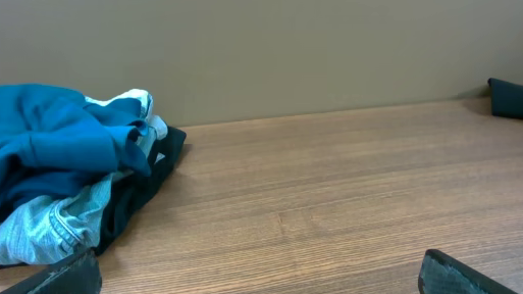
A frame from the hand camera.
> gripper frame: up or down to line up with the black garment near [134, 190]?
Go down.
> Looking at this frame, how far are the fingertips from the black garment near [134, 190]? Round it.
0.34 m, roughly.
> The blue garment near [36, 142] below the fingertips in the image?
No.
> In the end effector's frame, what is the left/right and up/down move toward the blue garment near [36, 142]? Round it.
Shift 0.20 m left and 0.05 m down.
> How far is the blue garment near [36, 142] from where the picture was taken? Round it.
It's roughly 0.30 m from the lens.
